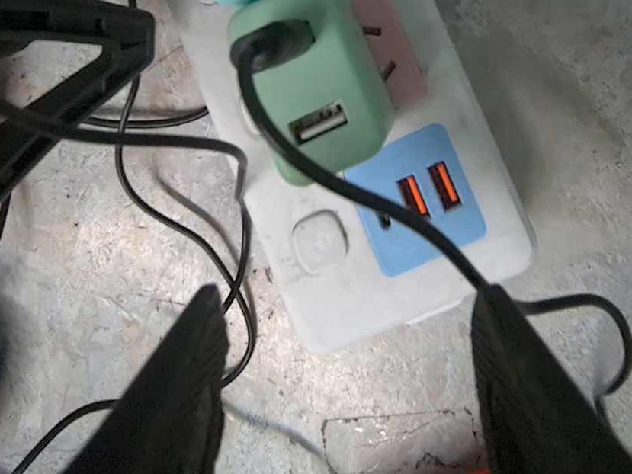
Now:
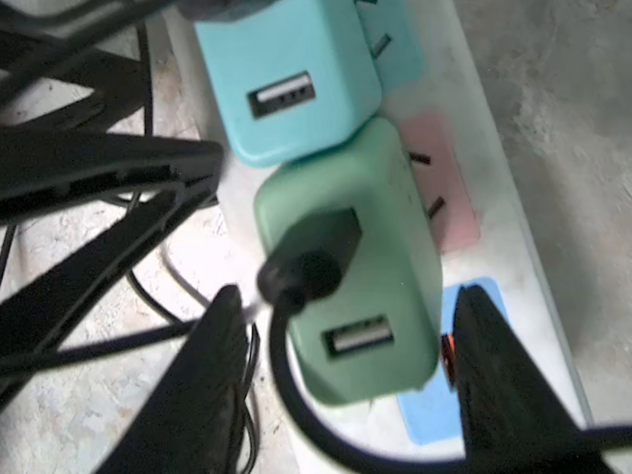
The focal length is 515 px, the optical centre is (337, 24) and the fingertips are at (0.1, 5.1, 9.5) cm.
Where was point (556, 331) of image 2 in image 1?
[501, 163]
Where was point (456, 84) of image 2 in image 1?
out of view
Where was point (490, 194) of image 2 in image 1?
[433, 52]
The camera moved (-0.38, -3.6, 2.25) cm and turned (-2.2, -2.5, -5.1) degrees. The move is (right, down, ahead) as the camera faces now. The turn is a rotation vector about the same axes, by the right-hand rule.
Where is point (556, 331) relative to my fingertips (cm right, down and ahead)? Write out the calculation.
In image 1: (501, 163)
Lens distortion: small
With the camera's turn undone = (501, 163) rotated by (2.2, 2.5, 5.1) degrees = (512, 159)
Shift in y = 159 - 331 = -172 px
Pixels from centre = 159 - 24 = 135 px
Depth = (focal length * move down - pixels from centre * move ahead) / shift = (515 * (-3.6) - 135 * 2.25) / (-172) = (-1854 - 303.75) / (-172) = -2157.75 / (-172) = 12.5 cm
Right of the camera ≈ 5.3 cm
Down from the camera ≈ 7.0 cm
Offset = (right, down, depth) - fingertips = (5.3, 7.0, 12.5) - (0.1, 5.1, 9.5) = (5.2, 1.9, 3.0) cm
Between the fingers? no
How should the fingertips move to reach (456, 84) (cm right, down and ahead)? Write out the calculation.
In image 1: out of view, so can't triangulate
Depth by eye ≈ 13.5 cm
Right of the camera = (x - centre x) * depth / focal length = (456 - 337) * 13.5 / 515 = 3.1 cm
Down from the camera = (y - centre y) * depth / focal length = (84 - 24) * 13.5 / 515 = 1.6 cm
Offset = (right, down, depth) - fingertips = (3.1, 1.6, 13.5) - (0.1, 5.1, 9.5) = (3.0, -3.5, 4.0) cm
Between the fingers? no
